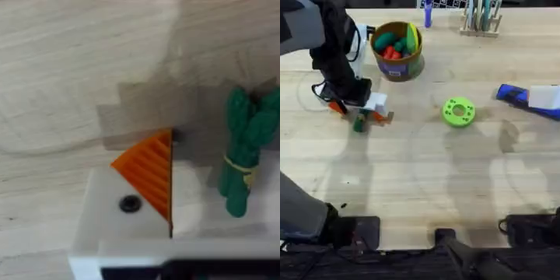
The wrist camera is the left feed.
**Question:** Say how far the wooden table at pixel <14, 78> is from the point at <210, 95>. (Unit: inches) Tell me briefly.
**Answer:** Roughly 4.4 in in a straight line.

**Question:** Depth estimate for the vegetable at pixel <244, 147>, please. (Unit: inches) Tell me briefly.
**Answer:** About 7.2 in.

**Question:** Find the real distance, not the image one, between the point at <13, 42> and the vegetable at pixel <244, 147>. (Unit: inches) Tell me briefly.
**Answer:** Around 5.9 in, point to point.

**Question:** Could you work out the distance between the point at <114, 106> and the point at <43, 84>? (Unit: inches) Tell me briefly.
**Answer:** The distance is about 1.6 in.

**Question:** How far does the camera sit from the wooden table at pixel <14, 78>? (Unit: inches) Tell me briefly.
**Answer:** Around 6.6 in.

